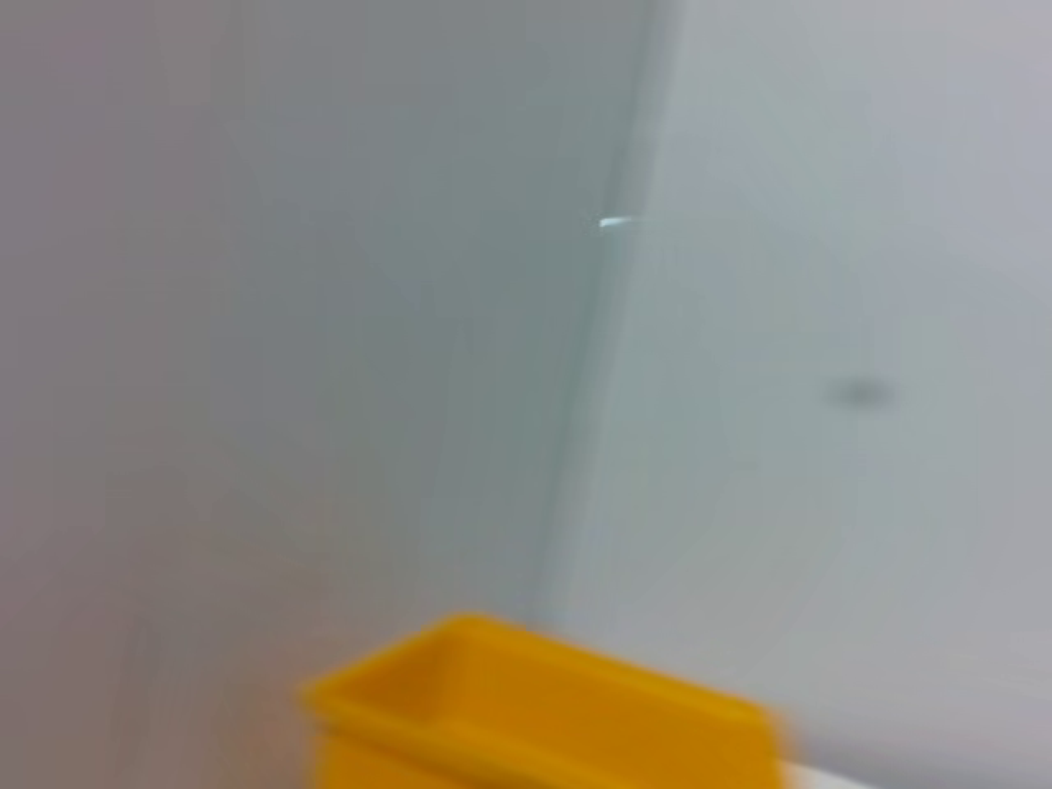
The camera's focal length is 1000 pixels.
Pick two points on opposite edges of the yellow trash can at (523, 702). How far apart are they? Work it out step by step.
Physical size ~ 21.3 cm
Edges: (304, 702), (750, 702)
Apparent size = 750 - 304 = 446 px
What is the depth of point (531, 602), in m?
0.816
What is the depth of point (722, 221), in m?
0.719
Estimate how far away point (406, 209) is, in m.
0.540
